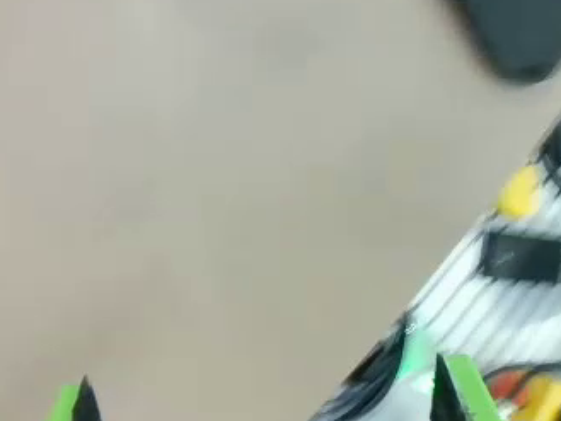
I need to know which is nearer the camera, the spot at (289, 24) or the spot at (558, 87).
the spot at (289, 24)
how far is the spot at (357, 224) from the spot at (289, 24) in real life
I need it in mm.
142 mm
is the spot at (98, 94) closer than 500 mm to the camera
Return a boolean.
true
